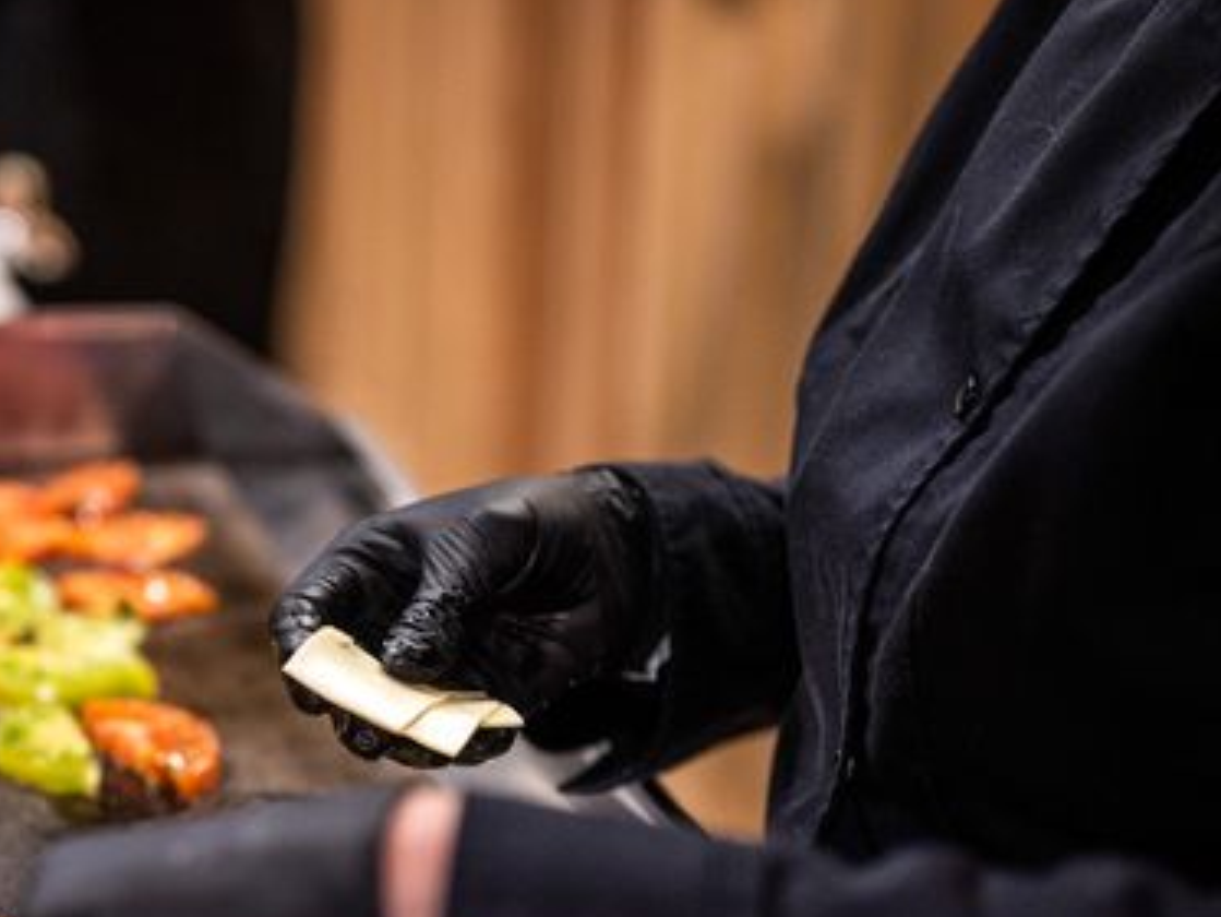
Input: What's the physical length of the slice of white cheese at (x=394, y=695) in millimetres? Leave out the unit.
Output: 72
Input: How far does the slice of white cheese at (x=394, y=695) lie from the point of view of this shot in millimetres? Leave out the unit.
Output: 1191
